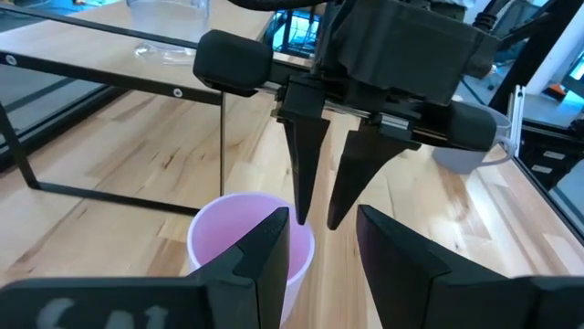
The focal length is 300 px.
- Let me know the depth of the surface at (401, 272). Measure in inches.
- 3 inches
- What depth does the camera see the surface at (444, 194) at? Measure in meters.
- 0.45 meters
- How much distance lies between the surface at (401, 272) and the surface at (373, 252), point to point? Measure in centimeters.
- 2 centimeters
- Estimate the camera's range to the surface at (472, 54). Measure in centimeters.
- 12 centimeters
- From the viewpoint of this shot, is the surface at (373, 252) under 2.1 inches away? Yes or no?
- no
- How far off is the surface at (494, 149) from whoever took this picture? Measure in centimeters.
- 61 centimeters
